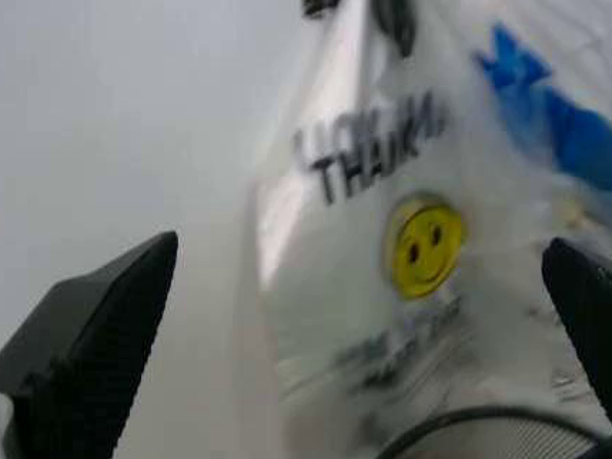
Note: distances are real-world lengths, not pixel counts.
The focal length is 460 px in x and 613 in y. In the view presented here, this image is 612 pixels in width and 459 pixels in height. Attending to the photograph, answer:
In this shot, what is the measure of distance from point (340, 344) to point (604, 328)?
305 millimetres

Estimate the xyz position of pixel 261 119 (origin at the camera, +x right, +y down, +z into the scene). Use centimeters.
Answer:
(-3.7, -7.0, 39.8)

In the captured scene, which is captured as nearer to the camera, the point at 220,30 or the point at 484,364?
the point at 220,30

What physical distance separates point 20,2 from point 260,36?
0.17 meters

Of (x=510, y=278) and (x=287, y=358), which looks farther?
(x=510, y=278)

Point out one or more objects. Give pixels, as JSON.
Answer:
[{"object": "garbage bag", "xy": [579, 138]}]

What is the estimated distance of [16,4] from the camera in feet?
1.09

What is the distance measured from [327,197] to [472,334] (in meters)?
0.22

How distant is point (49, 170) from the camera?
0.36 metres

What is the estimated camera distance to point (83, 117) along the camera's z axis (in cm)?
35.8

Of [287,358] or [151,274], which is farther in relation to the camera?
[287,358]

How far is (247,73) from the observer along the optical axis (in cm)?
38.9

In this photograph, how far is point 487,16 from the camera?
428mm

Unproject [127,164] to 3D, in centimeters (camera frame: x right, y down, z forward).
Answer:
(-14.1, -3.8, 37.3)

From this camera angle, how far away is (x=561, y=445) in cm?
58.6

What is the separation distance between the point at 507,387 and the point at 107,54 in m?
0.48

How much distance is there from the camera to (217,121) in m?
0.39

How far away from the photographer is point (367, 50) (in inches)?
15.10
